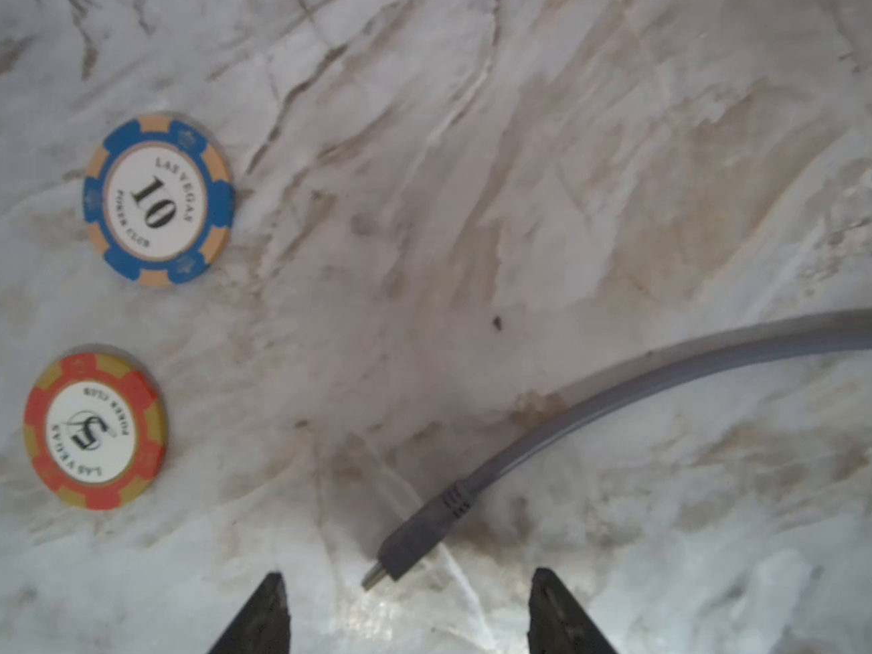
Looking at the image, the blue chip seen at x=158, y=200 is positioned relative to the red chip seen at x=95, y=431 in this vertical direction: up.
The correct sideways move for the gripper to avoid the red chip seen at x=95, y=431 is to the right.
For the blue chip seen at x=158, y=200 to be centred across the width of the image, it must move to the right.
